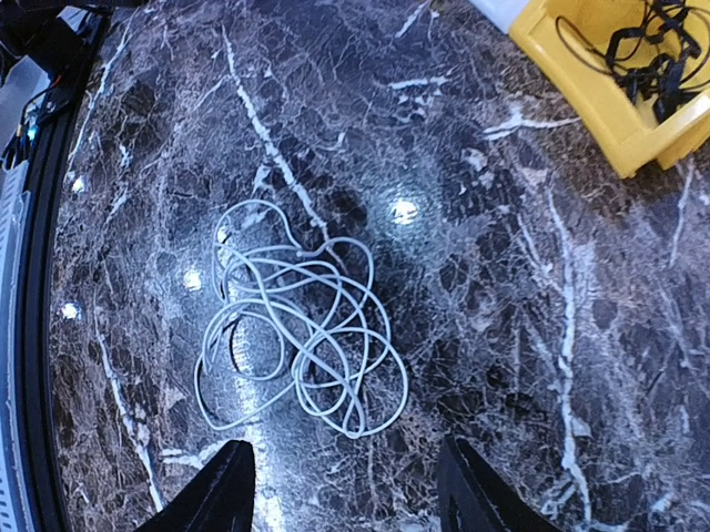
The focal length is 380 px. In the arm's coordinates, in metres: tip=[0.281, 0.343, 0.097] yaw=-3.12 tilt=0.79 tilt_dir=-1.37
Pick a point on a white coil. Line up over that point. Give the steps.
White coil: pixel (262, 299)
Spot straight below the gripper: (377, 429)
Gap right in the picture ≈ -0.062 m
Gap up in the picture ≈ 0.068 m
Picture right, in the arm's axes = (cos(yaw), sin(yaw)) = (cos(-3.12), sin(-3.12)) = (-1.000, -0.022)
Picture up, in the arm's axes = (-sin(yaw), cos(yaw)) = (0.022, -1.000)
Move = gap right × picture right + gap up × picture up = -0.062 × (-1.000, -0.022) + 0.068 × (0.022, -1.000) = (0.063, -0.067) m
Goal = tip + move = (0.281, 0.343) + (0.063, -0.067) = (0.344, 0.276) m
Length of the move = √(0.063² + (-0.067)²) = 0.092 m
Lined up before moving (within 0.02 m)? 0.092 ≥ 0.02, so no
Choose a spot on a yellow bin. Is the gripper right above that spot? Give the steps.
Yellow bin: pixel (632, 139)
Spot straight below the gripper: (377, 429)
Gap right in the picture ≈ 0.140 m
Gap up in the picture ≈ 0.126 m
Picture right, in the arm's axes = (cos(yaw), sin(yaw)) = (cos(-3.12), sin(-3.12)) = (-1.000, -0.022)
Picture up, in the arm's axes = (-sin(yaw), cos(yaw)) = (0.022, -1.000)
Move = gap right × picture right + gap up × picture up = 0.140 × (-1.000, -0.022) + 0.126 × (0.022, -1.000) = (-0.137, -0.129) m
Goal = tip + move = (0.281, 0.343) + (-0.137, -0.129) = (0.144, 0.214) m
Length of the move = √((-0.137)² + (-0.129)²) = 0.188 m
Lined up (within 0.02 m)? 0.188 ≥ 0.02, so no
